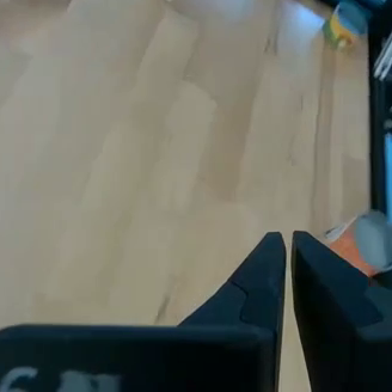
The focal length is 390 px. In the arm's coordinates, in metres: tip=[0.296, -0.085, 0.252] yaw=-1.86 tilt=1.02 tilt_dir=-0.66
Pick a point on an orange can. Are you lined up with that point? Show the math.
Orange can: at (366, 245)
Going straight down, the gripper lands at: (92, 360)
Gap right in the picture ~ 0.236 m
Gap up in the picture ~ 0.118 m
Picture right, in the arm's axes = (cos(yaw), sin(yaw)) = (cos(-1.86), sin(-1.86)) = (-0.285, -0.958)
Picture up, in the arm's axes = (-sin(yaw), cos(yaw)) = (0.958, -0.285)
Move = gap right * picture right + gap up * picture up = 0.236 * (-0.285, -0.958) + 0.118 * (0.958, -0.285) = (0.046, -0.260) m
Goal = tip + move = (0.296, -0.085) + (0.046, -0.260) = (0.342, -0.345) m
Length of the move = sqrt(0.046**2 + (-0.260)**2) = 0.264 m
Lined up (within 0.02 m)? 0.264 >= 0.02, so no
